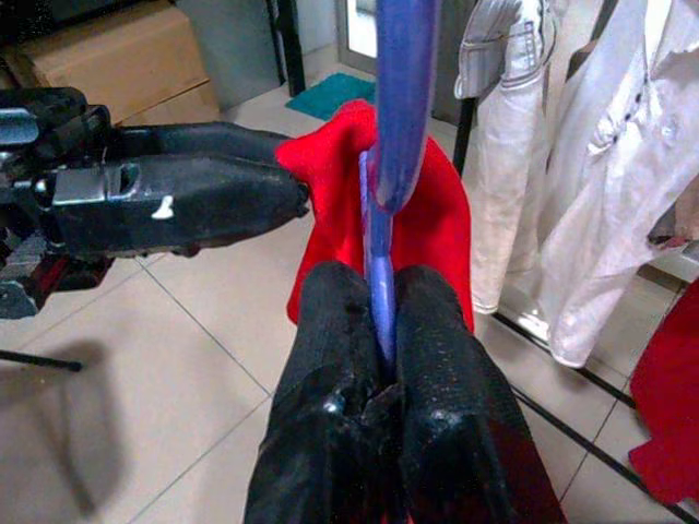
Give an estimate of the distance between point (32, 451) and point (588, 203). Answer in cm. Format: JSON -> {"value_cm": 115.3}
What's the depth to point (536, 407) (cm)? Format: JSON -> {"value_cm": 89.8}
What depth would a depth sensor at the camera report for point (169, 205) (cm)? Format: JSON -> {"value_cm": 11.8}
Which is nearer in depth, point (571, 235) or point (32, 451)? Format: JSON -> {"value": "point (571, 235)"}
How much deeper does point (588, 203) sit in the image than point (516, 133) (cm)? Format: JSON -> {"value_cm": 10.9}
